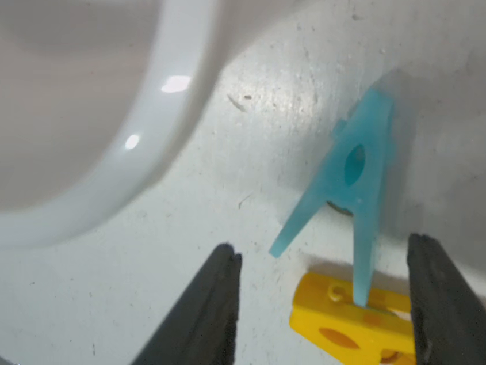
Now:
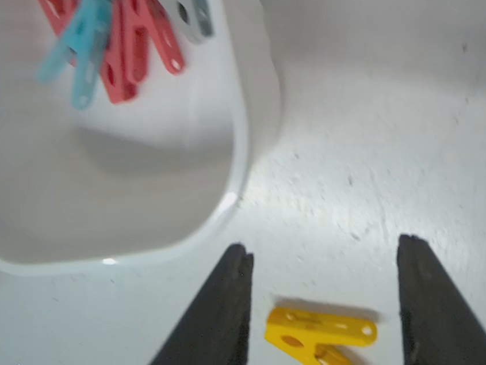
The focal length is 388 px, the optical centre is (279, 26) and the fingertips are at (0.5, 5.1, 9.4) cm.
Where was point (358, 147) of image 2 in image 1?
out of view
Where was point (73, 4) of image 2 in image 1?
out of view
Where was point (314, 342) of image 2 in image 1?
[379, 346]
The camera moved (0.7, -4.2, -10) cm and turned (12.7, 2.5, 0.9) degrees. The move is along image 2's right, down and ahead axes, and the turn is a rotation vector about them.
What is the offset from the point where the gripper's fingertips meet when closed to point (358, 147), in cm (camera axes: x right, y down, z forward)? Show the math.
In image 1: out of view, so can't triangulate
Depth: about 18.2 cm
Right of the camera: about 3.7 cm
Down from the camera: about 5.3 cm
From the fingertips = (right, down, depth) - fingertips = (3.7, 5.3, 18.2) - (0.5, 5.1, 9.4) = (3.2, 0.2, 8.8) cm
Between the fingers? no
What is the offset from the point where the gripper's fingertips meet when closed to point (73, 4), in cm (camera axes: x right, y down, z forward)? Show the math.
In image 1: out of view, so can't triangulate
Depth: about 21.1 cm
Right of the camera = (x - centre x) * depth / focal length = (73 - 279) * 21.1 / 388 = -11.2 cm
Down from the camera = (y - centre y) * depth / focal length = (4 - 26) * 21.1 / 388 = -1.2 cm
From the fingertips = (right, down, depth) - fingertips = (-11.2, -1.2, 21.1) - (0.5, 5.1, 9.4) = (-11.7, -6.3, 11.7) cm
Between the fingers? no
